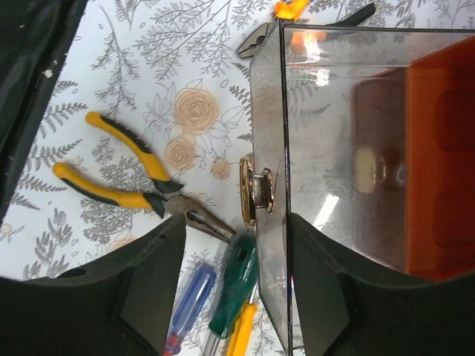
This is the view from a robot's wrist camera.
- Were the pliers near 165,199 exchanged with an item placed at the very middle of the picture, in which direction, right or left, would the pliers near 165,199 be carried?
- right
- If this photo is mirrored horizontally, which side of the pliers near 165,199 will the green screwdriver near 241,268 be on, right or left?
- left
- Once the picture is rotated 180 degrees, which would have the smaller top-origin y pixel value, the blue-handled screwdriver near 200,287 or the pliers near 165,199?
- the blue-handled screwdriver
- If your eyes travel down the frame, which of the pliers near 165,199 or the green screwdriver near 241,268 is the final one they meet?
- the green screwdriver
